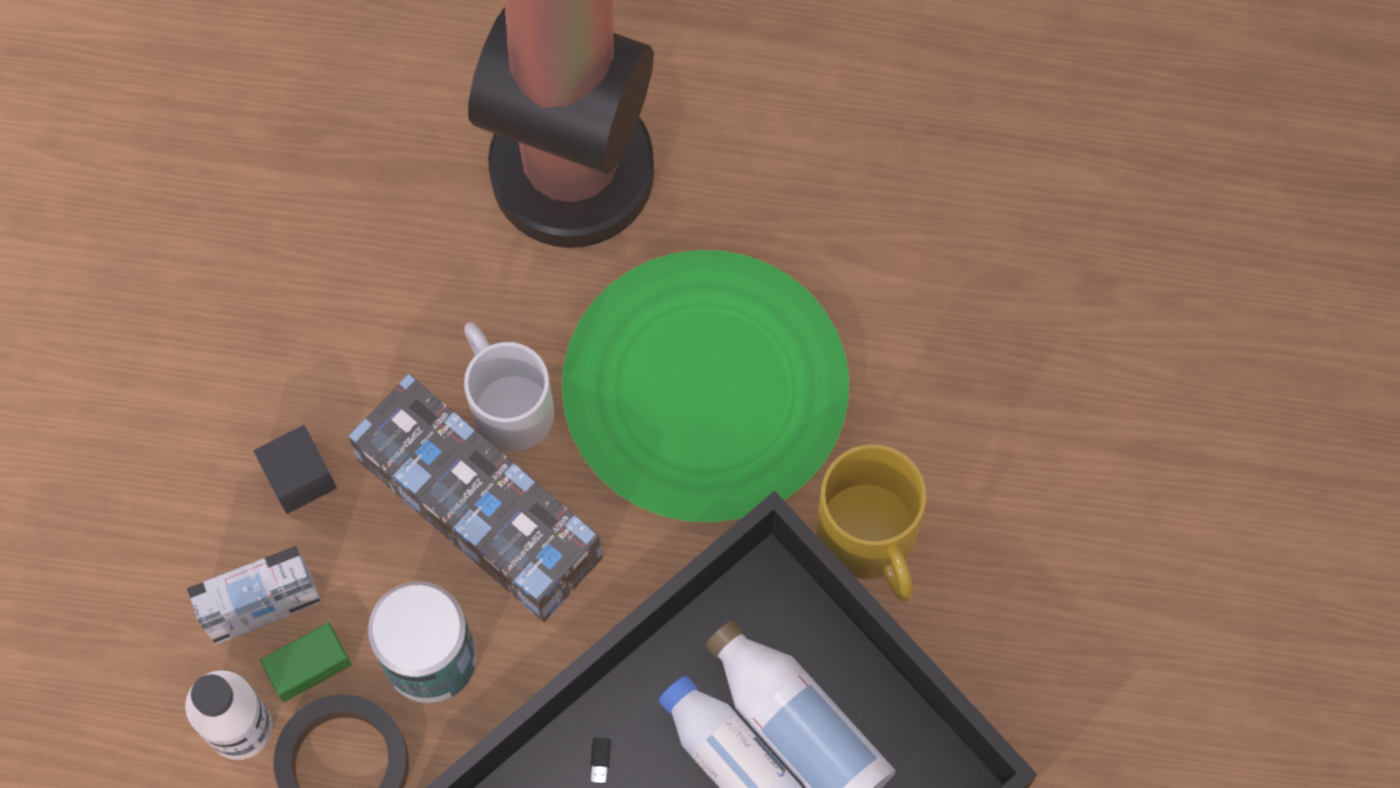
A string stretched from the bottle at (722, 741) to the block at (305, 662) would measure 0.34 m.
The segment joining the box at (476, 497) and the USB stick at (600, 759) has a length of 0.23 m.
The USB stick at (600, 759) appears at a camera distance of 2.06 m.
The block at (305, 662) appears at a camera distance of 2.07 m.
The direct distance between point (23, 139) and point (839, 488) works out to 0.76 m.
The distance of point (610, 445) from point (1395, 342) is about 0.66 m.
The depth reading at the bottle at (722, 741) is 2.03 m.
